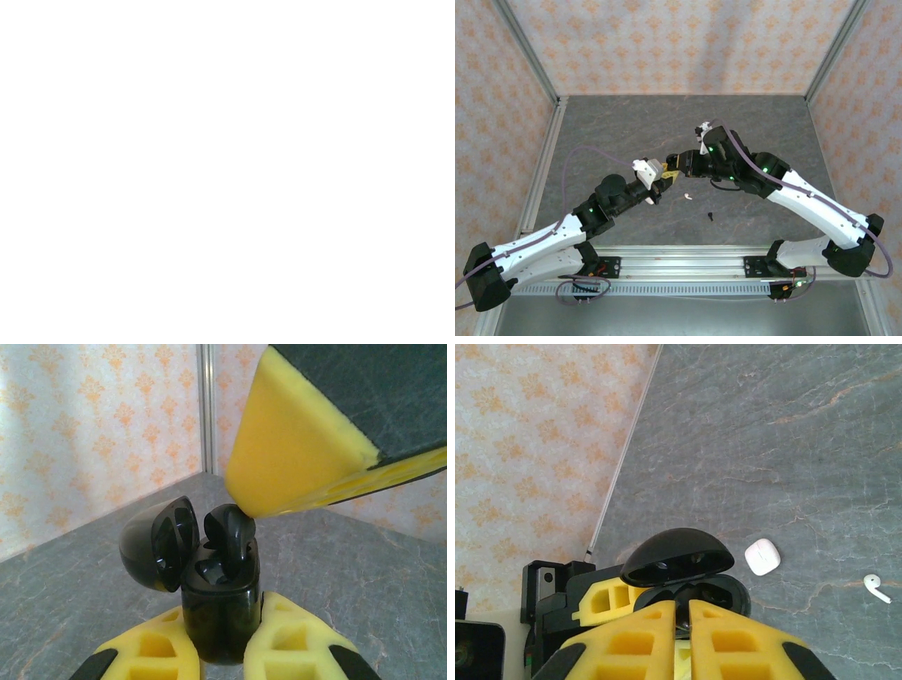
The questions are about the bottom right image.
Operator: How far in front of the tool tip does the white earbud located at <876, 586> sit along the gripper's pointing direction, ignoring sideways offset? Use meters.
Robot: I'd say 0.167 m.
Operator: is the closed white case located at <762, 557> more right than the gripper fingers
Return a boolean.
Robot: True
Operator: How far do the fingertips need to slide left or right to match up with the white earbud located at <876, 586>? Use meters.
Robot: 0.219 m right, more or less.
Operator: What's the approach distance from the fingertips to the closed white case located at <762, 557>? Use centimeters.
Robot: 24.3 cm from the fingertips.
